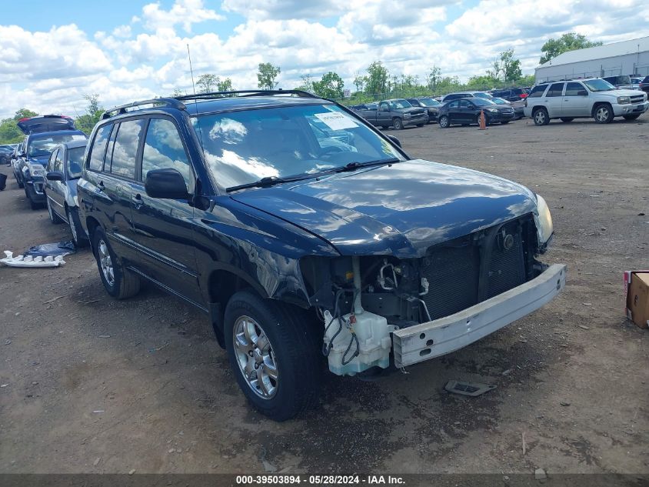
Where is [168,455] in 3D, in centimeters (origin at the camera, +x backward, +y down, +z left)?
(-342, 128, 95)

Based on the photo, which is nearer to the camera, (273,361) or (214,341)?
(273,361)

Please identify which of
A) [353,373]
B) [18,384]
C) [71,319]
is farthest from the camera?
[71,319]

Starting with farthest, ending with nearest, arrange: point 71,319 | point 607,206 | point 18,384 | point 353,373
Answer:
1. point 607,206
2. point 71,319
3. point 18,384
4. point 353,373

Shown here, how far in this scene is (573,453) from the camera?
304 cm

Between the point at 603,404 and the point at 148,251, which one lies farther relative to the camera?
the point at 148,251

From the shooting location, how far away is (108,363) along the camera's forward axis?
15.7ft

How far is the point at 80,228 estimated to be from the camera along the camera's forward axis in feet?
29.4

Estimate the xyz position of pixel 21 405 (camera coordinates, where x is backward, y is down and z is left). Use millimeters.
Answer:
(-4229, 1209, 2266)

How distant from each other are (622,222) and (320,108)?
4.59m

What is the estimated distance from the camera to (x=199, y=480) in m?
3.16

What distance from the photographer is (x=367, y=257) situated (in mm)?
3166

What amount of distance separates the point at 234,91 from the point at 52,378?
9.64ft

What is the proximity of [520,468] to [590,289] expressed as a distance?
2.74 metres

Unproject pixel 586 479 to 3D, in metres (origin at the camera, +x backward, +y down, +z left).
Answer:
(-2.84, 1.19, -1.32)

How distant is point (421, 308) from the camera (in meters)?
3.26

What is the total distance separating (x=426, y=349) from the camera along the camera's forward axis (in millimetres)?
3028

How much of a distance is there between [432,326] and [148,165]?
2.86 metres

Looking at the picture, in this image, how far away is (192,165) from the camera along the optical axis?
13.2ft

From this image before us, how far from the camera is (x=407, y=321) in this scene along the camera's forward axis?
3231 mm

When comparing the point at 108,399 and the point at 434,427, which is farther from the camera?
the point at 108,399

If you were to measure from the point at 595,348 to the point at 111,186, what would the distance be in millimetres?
4395

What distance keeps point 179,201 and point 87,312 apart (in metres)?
2.72
